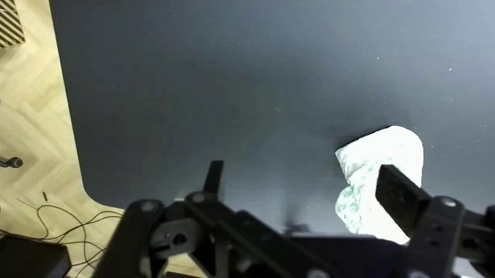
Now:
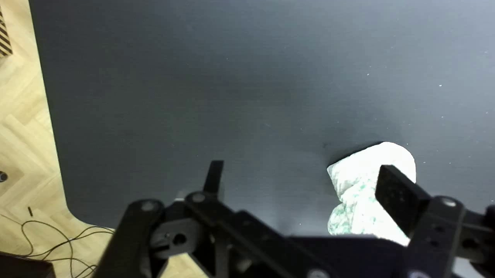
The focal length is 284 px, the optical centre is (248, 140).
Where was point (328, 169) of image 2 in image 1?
[336, 152]
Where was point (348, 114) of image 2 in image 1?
[357, 99]
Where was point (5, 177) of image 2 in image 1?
[20, 163]
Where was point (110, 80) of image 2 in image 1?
[125, 66]
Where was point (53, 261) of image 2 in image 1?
[67, 244]
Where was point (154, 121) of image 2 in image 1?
[167, 106]
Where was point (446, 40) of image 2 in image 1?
[457, 24]
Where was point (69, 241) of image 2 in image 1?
[82, 225]
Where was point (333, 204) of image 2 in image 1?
[341, 187]
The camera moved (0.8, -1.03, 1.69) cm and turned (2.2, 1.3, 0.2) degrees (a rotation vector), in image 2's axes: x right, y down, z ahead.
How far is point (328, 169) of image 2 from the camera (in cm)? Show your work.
Same point in image 1: (336, 152)
Lens distortion: small
With the camera's turn undone = (336, 152) rotated by (-2.2, -1.3, -0.2) degrees = (329, 163)
Disparity in y = 163 − 169 = -6 px, too small to triangulate
Depth by eye ≈ 57.4 cm
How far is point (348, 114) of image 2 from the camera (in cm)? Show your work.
Same point in image 1: (357, 99)
Lens distortion: small
With the camera's turn undone = (357, 99) rotated by (-2.2, -1.3, -0.2) degrees = (349, 110)
Disparity in y = 110 − 114 = -4 px, too small to triangulate
Depth by eye ≈ 51.9 cm
